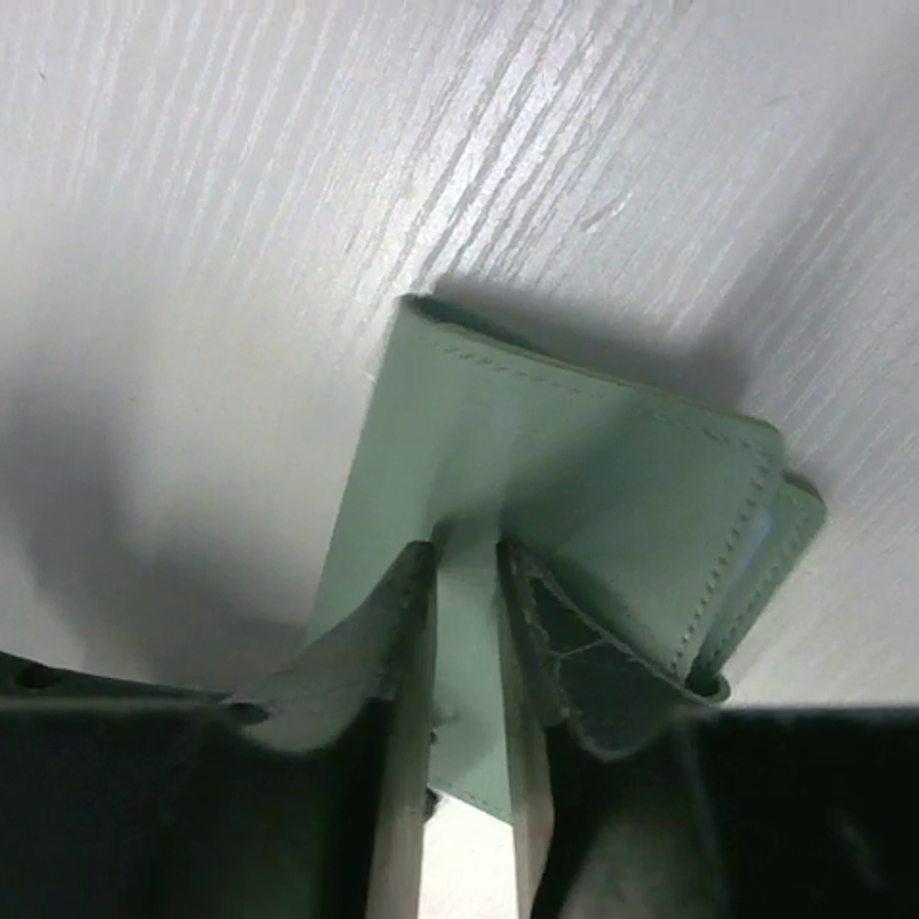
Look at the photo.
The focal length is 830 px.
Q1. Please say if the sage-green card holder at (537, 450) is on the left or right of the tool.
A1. right

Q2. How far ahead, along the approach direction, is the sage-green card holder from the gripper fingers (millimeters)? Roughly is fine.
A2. 13 millimeters

